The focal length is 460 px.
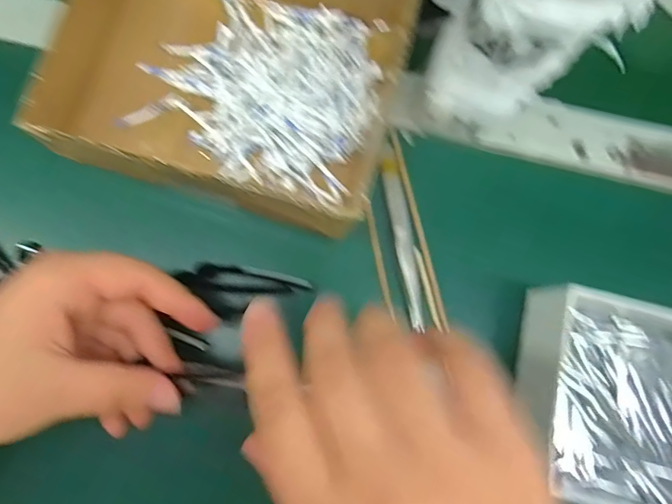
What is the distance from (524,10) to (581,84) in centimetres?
30.2

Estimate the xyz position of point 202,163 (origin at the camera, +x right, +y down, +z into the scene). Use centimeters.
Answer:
(-8.9, -5.9, 28.9)

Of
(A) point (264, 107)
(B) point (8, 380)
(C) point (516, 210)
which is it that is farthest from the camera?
(C) point (516, 210)

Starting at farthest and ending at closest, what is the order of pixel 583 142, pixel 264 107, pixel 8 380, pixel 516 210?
pixel 516 210 > pixel 583 142 > pixel 264 107 > pixel 8 380

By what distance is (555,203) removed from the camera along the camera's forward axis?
37.0cm

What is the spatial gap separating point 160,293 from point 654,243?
1.038ft

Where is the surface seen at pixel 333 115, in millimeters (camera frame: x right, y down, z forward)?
(-3, -89, 293)

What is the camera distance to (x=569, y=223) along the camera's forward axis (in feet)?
1.201

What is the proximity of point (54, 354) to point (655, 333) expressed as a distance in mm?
328

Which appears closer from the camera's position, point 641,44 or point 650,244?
point 650,244

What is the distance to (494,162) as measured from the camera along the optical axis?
0.392 metres

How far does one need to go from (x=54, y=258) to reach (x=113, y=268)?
0.026 meters

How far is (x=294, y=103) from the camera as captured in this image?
0.935 feet

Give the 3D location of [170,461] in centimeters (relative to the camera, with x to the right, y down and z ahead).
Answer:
(-10.9, 13.5, 29.9)

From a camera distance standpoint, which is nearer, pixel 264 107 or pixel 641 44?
pixel 264 107

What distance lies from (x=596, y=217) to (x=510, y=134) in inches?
3.59

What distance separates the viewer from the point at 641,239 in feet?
1.116

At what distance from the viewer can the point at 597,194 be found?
35.5 centimetres

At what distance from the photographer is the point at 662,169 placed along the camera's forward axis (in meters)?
0.336

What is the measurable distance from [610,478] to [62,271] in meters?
0.310

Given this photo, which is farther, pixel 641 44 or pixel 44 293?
pixel 641 44

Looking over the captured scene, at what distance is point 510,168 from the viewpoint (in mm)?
387

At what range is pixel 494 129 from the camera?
311mm
